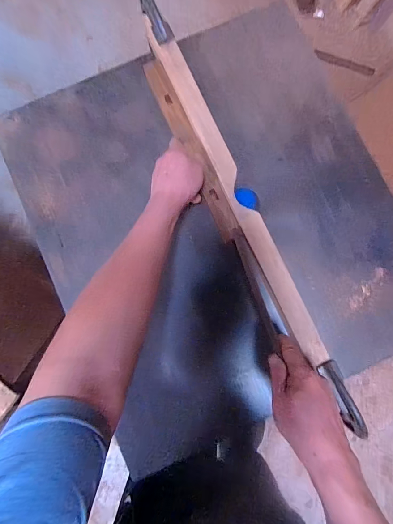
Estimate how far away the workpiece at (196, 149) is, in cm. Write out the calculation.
Opposite edges: (149, 61), (236, 239)
True span ≈ 31.8 cm
Apparent span = √((236 - 149)² + (239 - 61)²) = 198 px
Focal length ≈ 300 px
Distance = focal length · true span / apparent span = 300 · 31.8 / 198 = 48.2 cm
